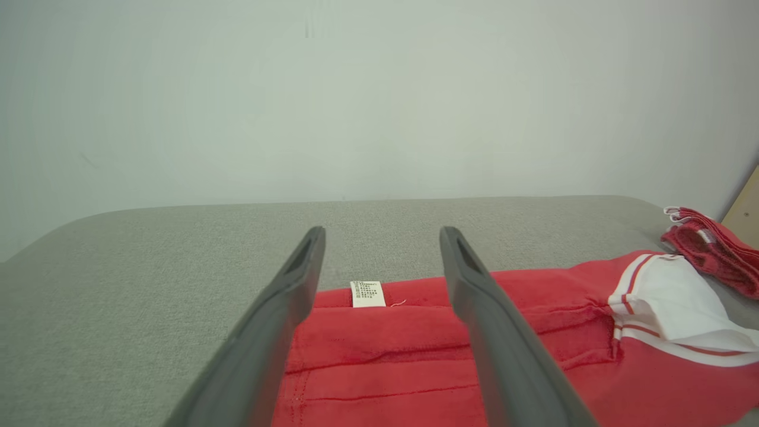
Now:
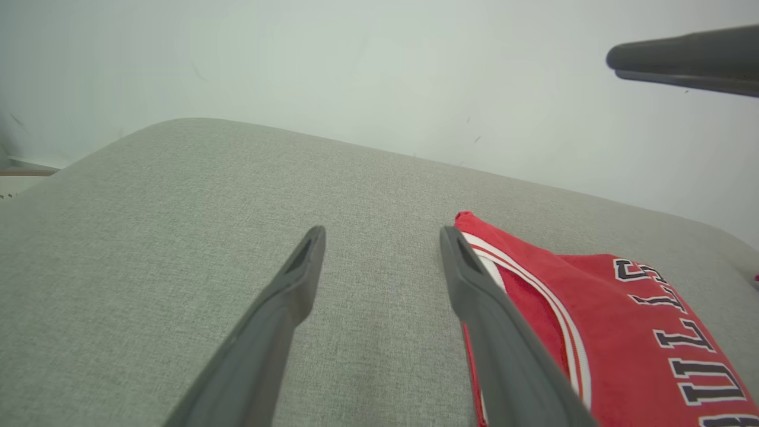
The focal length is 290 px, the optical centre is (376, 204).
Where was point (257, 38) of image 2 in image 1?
[152, 117]
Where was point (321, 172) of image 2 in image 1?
[232, 247]
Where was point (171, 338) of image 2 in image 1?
out of view
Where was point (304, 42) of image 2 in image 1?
[202, 113]
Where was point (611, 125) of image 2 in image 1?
[510, 129]
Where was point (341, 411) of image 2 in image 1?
out of view
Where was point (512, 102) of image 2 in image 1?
[418, 129]
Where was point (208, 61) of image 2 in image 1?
[103, 150]
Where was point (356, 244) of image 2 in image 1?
hidden
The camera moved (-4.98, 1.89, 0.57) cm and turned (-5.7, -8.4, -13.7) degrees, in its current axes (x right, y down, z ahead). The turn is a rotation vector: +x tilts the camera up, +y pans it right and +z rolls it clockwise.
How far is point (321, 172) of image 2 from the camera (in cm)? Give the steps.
In image 1: (232, 247)
Lens distortion: small
With the camera's turn undone = (232, 247) rotated by (5.7, 8.4, 13.7) degrees = (280, 188)
Shift in x = 280 − 321 = -41 px
Pixels from centre = 280 − 376 = -96 px
Depth = (focal length × move right − pixels from centre × move ahead) / shift = (290 × (-4.98) − (-96) × 0.57) / (-41) = (-1444.2 − (-54.72)) / (-41) = -1389.48 / (-41) = 33.9 cm
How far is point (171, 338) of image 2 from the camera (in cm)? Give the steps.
In image 1: out of view, so can't triangulate
Estimated depth ≈ 16.2 cm
